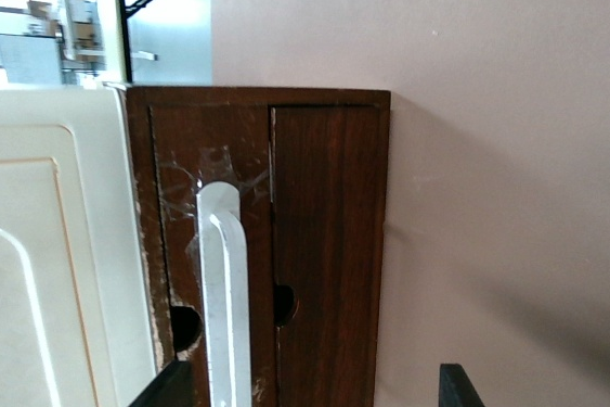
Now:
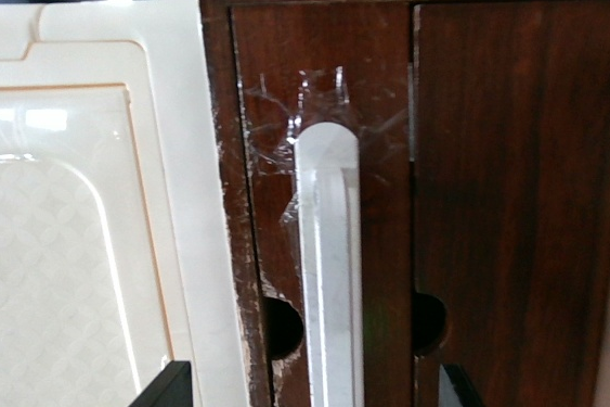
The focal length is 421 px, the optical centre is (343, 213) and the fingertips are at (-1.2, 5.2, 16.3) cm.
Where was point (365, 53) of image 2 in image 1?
[242, 136]
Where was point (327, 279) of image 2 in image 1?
[234, 285]
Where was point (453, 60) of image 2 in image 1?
[295, 140]
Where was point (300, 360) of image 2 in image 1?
[200, 348]
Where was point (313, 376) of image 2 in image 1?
[212, 355]
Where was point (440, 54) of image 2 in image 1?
[288, 137]
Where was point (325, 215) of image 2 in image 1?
[231, 244]
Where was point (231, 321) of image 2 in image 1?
[143, 331]
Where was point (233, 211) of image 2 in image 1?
[151, 248]
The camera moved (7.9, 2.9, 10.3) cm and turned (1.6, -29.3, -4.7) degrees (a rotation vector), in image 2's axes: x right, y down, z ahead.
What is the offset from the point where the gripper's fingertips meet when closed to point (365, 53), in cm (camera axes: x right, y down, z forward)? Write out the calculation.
Same point in image 1: (242, 136)
Lens distortion: small
With the camera's turn undone = (242, 136) rotated by (-1.6, 29.3, 4.7) degrees = (468, 148)
Shift in x = 468 - 365 = 103 px
Pixels from centre = 468 - 343 = 125 px
Depth = (focal length * move right - pixels from centre * move ahead) / shift = (421 * 7.9 - 125 * 10.3) / 103 = (3325.9 - 1287.5) / 103 = 2038.4 / 103 = 19.8 cm
Right of the camera = (x - centre x) * depth / focal length = (365 - 343) * 19.8 / 421 = 1.0 cm
Down from the camera = (y - centre y) * depth / focal length = (53 - 213) * 19.8 / 421 = -7.5 cm
From the fingertips = (right, down, depth) - fingertips = (1.0, -7.5, 19.8) - (-1.2, 5.2, 16.3) = (2.2, -12.7, 3.5) cm
If I closed now, would that point be between the fingertips? no
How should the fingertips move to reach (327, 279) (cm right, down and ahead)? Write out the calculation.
Same point in image 1: (234, 285)
Lens distortion: small
With the camera's turn undone = (234, 285) rotated by (-1.6, 29.3, 4.7) degrees = (448, 297)
Shift in x = 448 - 327 = 121 px
Pixels from centre = 448 - 343 = 105 px
Depth = (focal length * move right - pixels from centre * move ahead) / shift = (421 * 7.9 - 105 * 10.3) / 121 = (3325.9 - 1081.5) / 121 = 2244.4 / 121 = 18.5 cm
Right of the camera = (x - centre x) * depth / focal length = (327 - 343) * 18.5 / 421 = -0.7 cm
Down from the camera = (y - centre y) * depth / focal length = (279 - 213) * 18.5 / 421 = 2.9 cm
From the fingertips = (right, down, depth) - fingertips = (-0.7, 2.9, 18.5) - (-1.2, 5.2, 16.3) = (0.5, -2.3, 2.2) cm
If I closed now, would that point be between the fingertips? no
